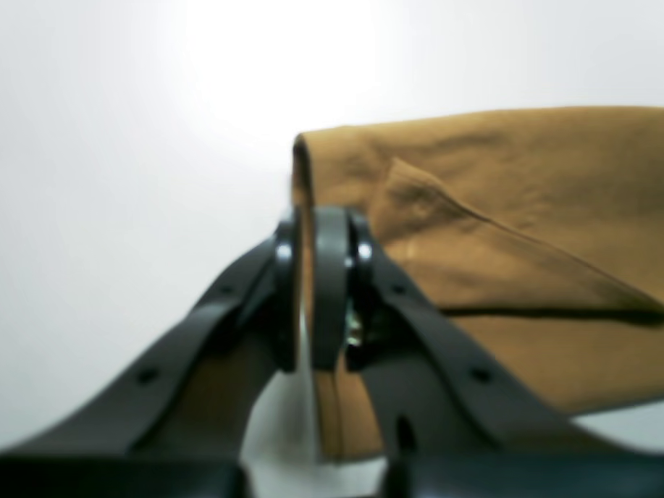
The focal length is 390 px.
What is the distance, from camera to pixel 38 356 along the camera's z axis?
0.16 metres

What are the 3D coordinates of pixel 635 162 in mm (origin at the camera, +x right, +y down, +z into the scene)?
(147, -42, 195)

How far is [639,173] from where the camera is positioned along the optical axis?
19.6 cm

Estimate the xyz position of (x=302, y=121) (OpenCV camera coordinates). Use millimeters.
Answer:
(-14, -57, 178)

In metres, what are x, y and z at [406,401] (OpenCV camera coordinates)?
(0.015, 0.030, 0.078)

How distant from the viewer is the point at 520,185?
0.577ft

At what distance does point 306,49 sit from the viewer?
0.18 meters

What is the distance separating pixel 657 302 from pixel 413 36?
17.2 cm

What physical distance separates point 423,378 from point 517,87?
17.9cm

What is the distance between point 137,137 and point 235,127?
4.3 centimetres

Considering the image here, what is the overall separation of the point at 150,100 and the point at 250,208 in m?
0.06

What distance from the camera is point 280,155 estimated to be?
0.18m

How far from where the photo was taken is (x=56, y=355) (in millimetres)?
163

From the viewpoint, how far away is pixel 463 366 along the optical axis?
2.56 inches

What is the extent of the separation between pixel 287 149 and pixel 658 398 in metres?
0.22

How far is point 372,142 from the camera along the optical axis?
154 millimetres

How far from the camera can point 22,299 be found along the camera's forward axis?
162 mm

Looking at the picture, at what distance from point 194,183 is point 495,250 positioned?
134 mm
